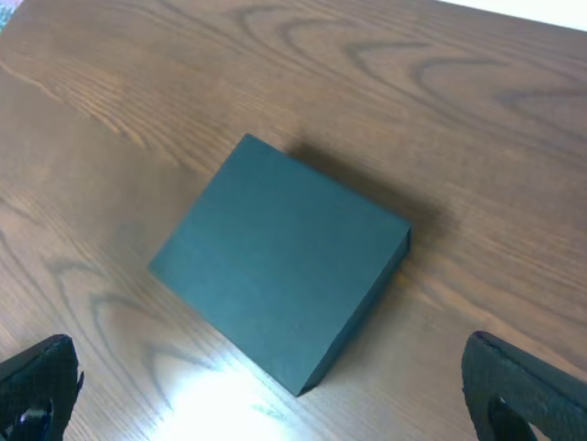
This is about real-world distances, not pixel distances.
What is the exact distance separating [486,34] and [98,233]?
568mm

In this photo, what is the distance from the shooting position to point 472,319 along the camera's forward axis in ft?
1.317

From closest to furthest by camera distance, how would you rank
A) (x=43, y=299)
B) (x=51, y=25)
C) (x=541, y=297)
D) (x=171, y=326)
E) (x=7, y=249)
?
(x=541, y=297)
(x=171, y=326)
(x=43, y=299)
(x=7, y=249)
(x=51, y=25)

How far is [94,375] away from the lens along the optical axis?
48.3cm

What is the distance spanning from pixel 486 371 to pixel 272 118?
0.480 meters

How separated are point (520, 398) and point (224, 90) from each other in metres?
0.557

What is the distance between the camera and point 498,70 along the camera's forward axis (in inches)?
18.64

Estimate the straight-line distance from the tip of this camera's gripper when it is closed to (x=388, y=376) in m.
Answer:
0.348

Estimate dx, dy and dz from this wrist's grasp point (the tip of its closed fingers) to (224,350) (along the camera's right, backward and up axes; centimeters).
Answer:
(-7.3, -35.7, -11.5)

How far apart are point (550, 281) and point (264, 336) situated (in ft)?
0.911

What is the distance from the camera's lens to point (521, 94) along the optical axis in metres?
0.457

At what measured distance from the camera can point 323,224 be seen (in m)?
0.379

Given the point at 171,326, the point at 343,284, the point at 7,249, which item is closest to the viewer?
the point at 343,284

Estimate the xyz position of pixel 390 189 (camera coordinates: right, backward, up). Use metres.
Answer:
(0.110, -0.462, 0.036)

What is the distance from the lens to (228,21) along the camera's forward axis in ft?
1.997

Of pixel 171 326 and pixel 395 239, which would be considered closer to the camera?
pixel 395 239

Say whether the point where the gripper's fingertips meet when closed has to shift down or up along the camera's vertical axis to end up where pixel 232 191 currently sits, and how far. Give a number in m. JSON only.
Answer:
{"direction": "up", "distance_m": 0.065}

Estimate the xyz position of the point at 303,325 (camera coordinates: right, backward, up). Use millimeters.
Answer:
(8, -355, -93)

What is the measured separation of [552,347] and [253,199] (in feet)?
1.018

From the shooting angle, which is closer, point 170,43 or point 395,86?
point 395,86

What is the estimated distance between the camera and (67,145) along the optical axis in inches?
24.32

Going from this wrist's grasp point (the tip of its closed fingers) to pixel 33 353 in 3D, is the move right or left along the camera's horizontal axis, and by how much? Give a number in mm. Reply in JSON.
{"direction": "left", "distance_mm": 46}

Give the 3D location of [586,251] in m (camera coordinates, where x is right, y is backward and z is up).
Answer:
(0.277, -0.396, -0.030)

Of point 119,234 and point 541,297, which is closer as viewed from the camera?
point 541,297

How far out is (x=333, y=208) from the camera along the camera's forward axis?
0.381 metres

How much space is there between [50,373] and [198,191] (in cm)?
45.8

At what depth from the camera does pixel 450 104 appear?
47.5 centimetres
